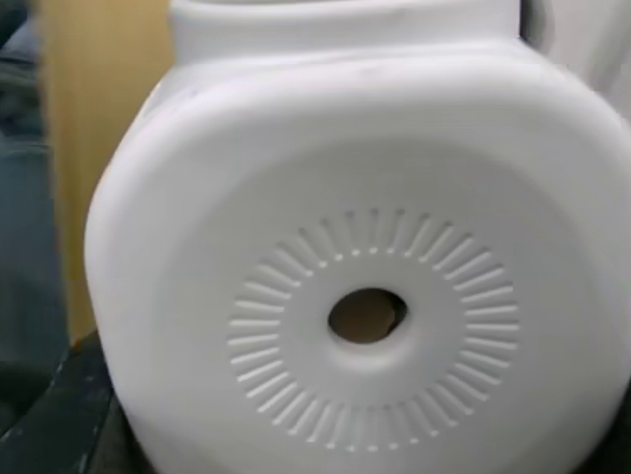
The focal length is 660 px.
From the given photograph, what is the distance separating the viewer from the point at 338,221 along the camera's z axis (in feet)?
0.211

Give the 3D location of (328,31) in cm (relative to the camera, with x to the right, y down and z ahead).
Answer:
(0.1, -1.9, 6.2)

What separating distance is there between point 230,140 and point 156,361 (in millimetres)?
24

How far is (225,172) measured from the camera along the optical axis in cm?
6.0

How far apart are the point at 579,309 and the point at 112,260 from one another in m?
0.047

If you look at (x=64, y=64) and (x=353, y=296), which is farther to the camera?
(x=64, y=64)

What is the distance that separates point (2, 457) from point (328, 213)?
3.8cm

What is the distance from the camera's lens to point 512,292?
0.067 metres

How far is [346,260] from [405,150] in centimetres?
1.3

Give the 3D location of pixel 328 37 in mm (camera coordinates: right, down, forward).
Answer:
(1, -19, 62)

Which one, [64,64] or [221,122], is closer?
[221,122]

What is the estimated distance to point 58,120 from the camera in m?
0.372

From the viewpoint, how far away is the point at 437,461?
0.242 ft

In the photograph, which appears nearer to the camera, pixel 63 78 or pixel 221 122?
pixel 221 122

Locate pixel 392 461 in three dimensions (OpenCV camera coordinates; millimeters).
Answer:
(9, 25, 74)

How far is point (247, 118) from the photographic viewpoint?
2.31 inches

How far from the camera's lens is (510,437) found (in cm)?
7.3

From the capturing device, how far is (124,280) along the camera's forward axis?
6.3 centimetres

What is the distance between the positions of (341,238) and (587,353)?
29 mm

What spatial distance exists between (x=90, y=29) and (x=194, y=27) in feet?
1.309

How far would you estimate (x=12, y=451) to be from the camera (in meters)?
0.061
